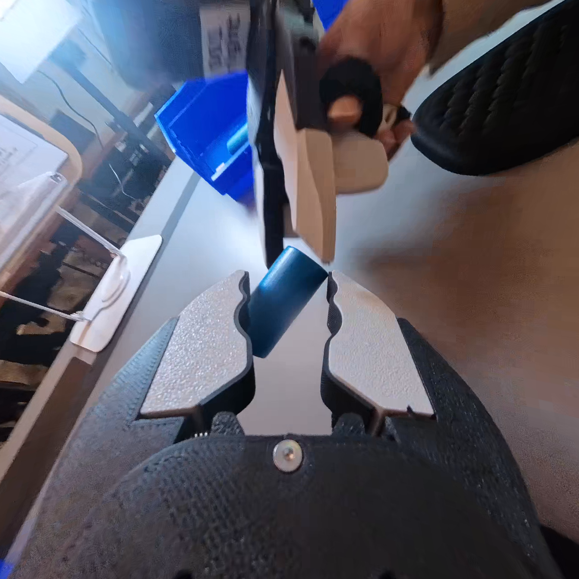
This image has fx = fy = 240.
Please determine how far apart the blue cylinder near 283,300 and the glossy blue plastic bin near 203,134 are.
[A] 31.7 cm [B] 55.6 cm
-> [B] 55.6 cm
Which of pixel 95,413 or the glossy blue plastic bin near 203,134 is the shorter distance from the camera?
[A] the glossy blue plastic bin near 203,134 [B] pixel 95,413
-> [B] pixel 95,413
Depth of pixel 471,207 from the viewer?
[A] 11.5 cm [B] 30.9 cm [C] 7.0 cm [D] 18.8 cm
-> [D] 18.8 cm
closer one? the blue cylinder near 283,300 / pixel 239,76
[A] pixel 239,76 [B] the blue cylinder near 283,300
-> [B] the blue cylinder near 283,300
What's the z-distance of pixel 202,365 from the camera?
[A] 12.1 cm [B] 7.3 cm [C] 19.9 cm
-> [B] 7.3 cm
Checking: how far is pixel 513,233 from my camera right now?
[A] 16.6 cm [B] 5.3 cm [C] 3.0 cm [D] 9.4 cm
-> [A] 16.6 cm
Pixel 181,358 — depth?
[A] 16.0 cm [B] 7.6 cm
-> [B] 7.6 cm
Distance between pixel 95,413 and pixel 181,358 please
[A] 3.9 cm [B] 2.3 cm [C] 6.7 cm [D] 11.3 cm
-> [B] 2.3 cm
